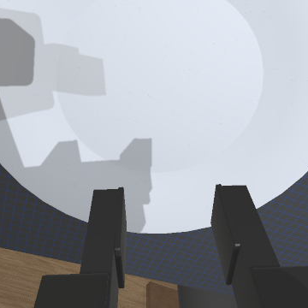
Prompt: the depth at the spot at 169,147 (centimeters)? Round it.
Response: Around 25 centimeters.

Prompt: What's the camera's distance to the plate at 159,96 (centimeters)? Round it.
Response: Its depth is about 23 centimeters.

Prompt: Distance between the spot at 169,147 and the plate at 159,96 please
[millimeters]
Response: About 45 millimeters.

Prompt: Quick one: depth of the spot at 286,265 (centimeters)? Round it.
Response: Approximately 36 centimeters.

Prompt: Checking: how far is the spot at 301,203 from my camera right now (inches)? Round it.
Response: About 12 inches.

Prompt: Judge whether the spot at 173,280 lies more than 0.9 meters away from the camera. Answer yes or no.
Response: no

